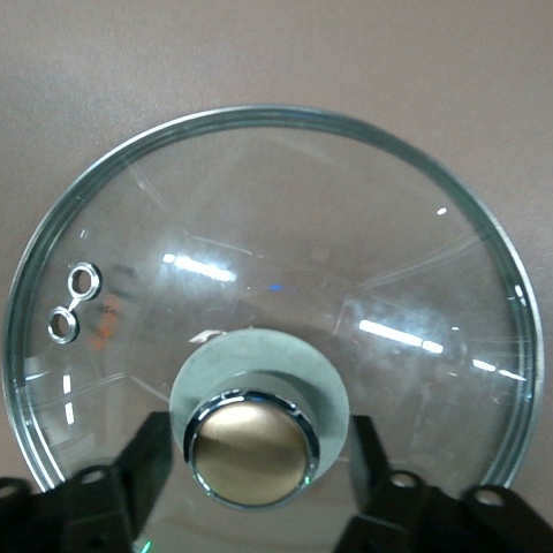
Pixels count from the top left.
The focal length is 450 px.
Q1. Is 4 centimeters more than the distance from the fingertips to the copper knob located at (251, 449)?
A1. Yes.

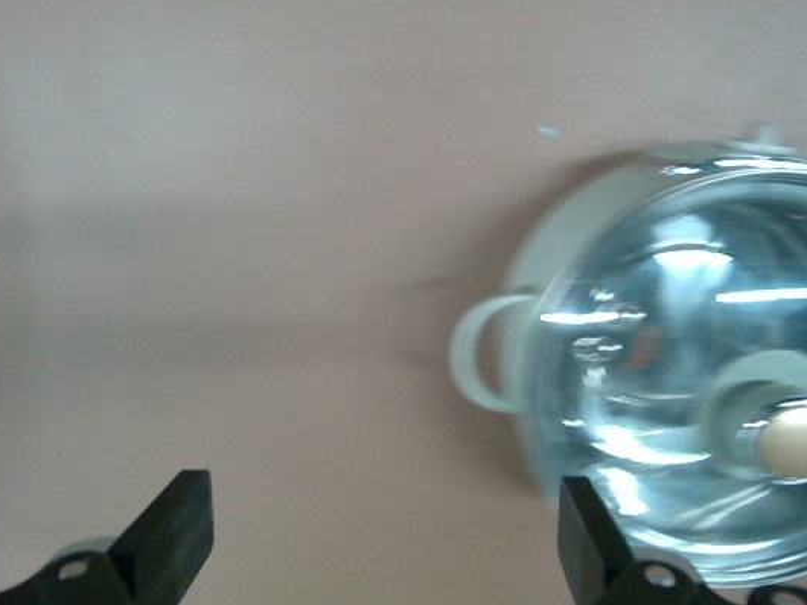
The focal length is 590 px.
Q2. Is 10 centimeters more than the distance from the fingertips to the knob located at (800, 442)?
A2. No.

